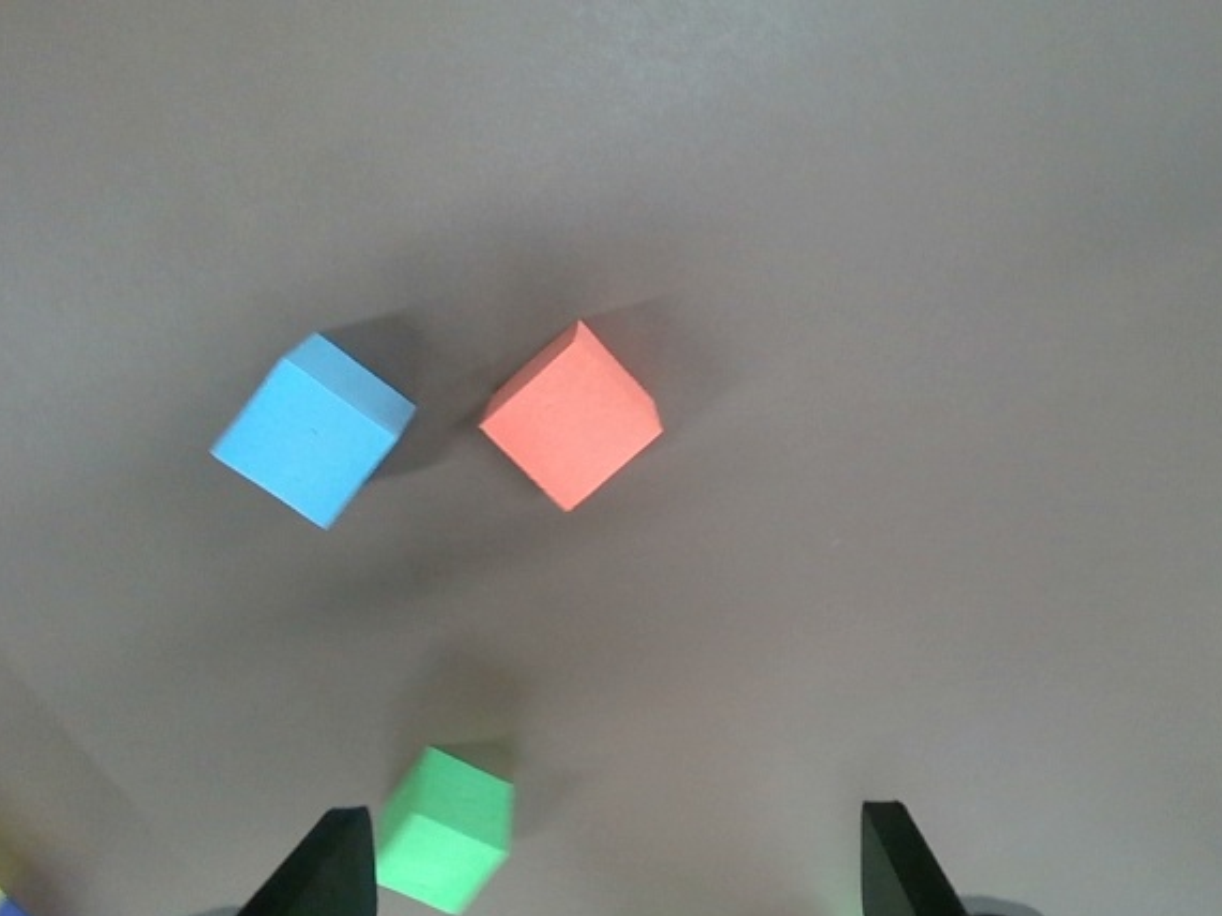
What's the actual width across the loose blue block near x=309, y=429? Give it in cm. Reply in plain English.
The width of the loose blue block near x=309, y=429 is 6.2 cm.
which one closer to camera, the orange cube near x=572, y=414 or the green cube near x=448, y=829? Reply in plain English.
Comparing the orange cube near x=572, y=414 and the green cube near x=448, y=829, the smaller distance from the camera belongs to the orange cube.
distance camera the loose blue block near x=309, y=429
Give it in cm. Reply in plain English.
Looking through the camera, the loose blue block near x=309, y=429 is about 37.8 cm away.
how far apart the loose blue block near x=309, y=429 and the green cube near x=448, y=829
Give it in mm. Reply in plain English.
Taking depth into account, the loose blue block near x=309, y=429 and the green cube near x=448, y=829 are 247 mm apart.
